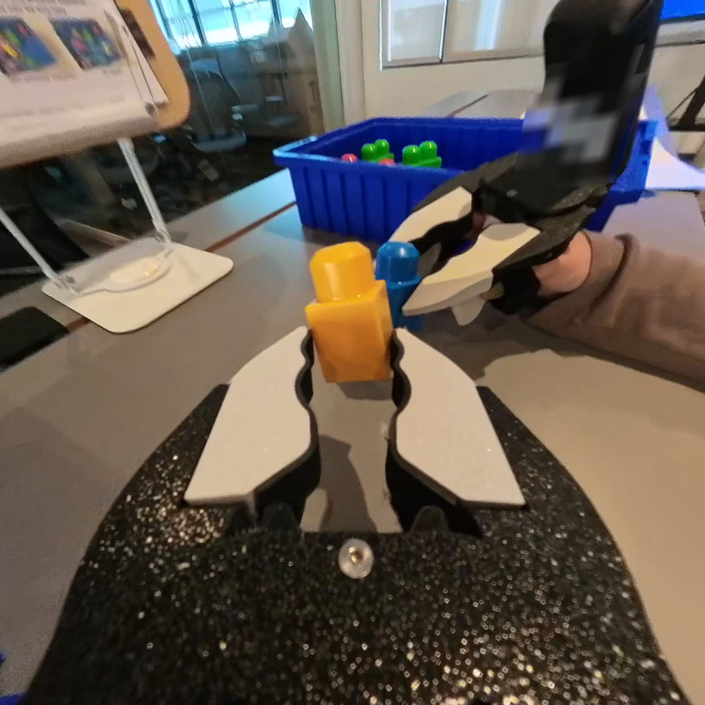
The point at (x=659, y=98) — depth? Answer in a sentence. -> The point at (x=659, y=98) is at a depth of 2515 mm.
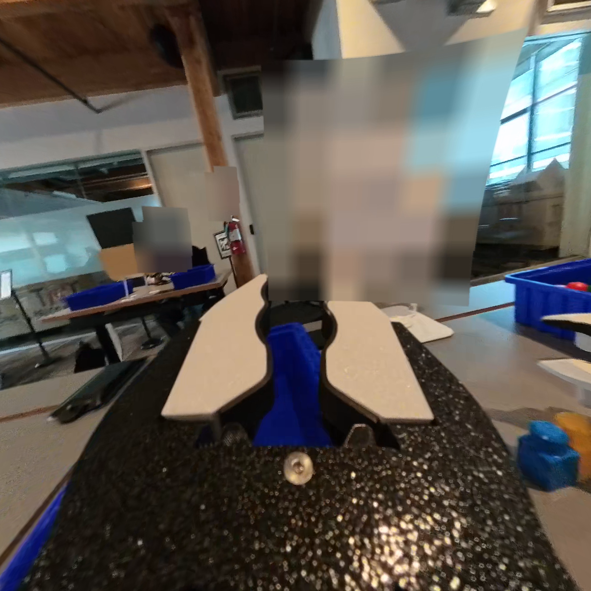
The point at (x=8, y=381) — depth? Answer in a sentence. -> The point at (x=8, y=381) is at a depth of 2661 mm.
